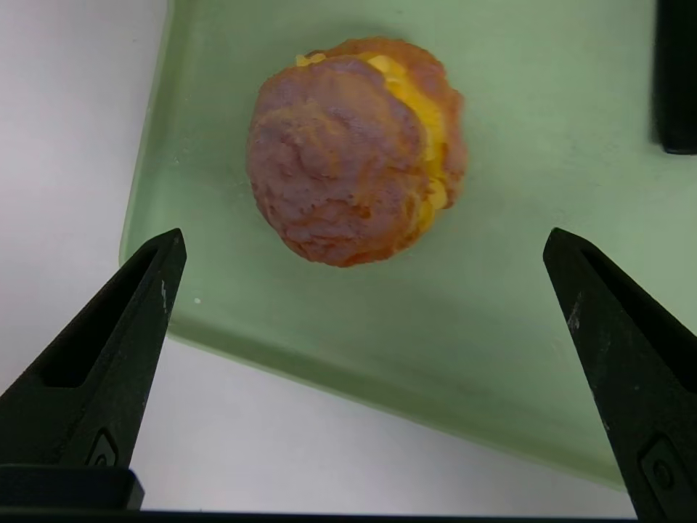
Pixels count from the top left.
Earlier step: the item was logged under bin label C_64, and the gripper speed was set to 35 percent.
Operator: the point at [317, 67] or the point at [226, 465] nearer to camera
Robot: The point at [317, 67], I think.
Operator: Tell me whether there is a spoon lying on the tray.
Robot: No, there is no spoon in view on the tray.
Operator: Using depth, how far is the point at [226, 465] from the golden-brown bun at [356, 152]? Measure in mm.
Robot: ~170 mm
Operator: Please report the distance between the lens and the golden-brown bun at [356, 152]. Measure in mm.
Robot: It's about 133 mm away.
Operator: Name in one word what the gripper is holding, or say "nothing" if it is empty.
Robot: Nothing
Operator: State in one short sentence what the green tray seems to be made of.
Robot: The green tray seems to be made of plastic.
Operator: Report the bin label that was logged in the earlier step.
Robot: The logged bin label was C_64.
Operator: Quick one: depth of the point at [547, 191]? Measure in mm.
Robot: Somewhere near 187 mm.
